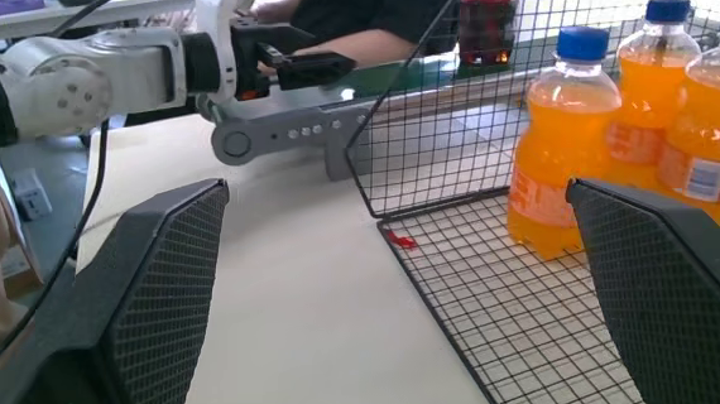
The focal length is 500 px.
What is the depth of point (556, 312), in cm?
31.0
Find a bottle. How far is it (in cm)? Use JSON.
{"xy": [574, 101], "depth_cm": 31.0}
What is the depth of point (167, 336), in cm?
7.0
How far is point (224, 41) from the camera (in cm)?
38.9
